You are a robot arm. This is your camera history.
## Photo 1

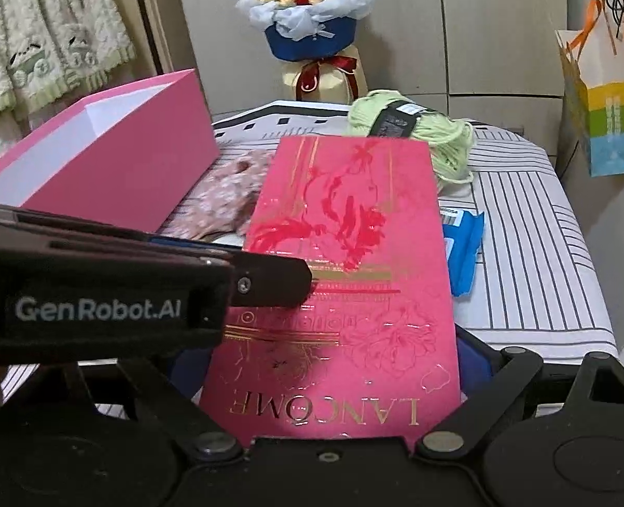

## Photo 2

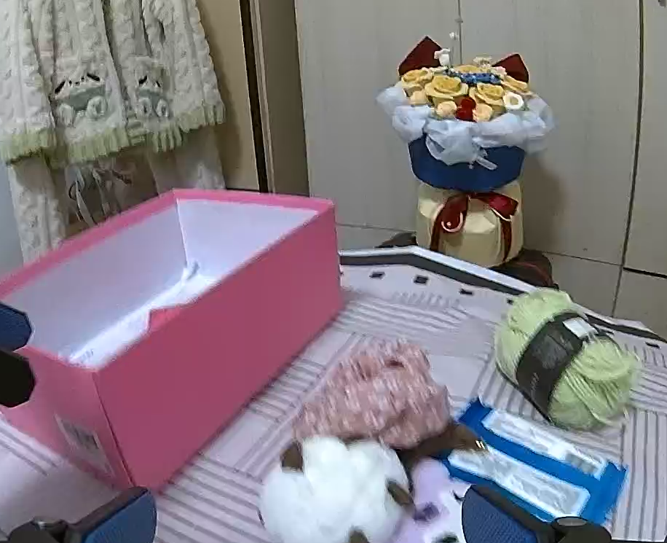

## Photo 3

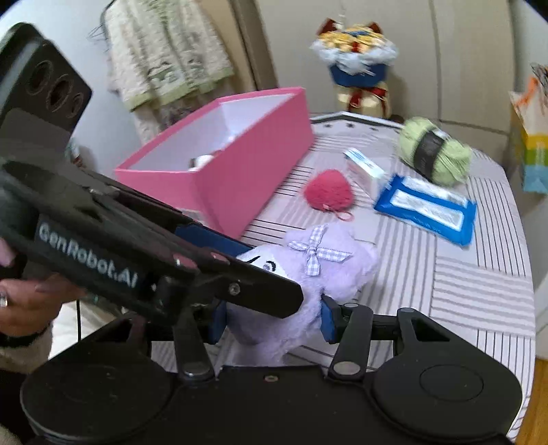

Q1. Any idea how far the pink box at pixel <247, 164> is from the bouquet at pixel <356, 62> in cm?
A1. 59.0

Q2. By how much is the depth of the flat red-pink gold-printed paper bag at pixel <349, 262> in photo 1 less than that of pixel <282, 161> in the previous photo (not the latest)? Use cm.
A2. 128.9

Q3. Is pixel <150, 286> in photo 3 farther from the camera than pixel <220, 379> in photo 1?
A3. No

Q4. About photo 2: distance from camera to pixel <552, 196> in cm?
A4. 103.9

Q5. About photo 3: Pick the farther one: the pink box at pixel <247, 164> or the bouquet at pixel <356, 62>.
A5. bouquet

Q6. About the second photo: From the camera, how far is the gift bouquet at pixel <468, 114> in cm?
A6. 79.8

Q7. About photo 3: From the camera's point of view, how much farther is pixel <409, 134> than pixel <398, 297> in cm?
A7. 9.9

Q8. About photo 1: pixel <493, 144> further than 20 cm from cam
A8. Yes

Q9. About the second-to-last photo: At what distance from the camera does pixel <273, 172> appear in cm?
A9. 142.5

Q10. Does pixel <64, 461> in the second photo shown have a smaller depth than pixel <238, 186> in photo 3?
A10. No

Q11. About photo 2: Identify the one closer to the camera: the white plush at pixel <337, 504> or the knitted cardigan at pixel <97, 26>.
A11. white plush

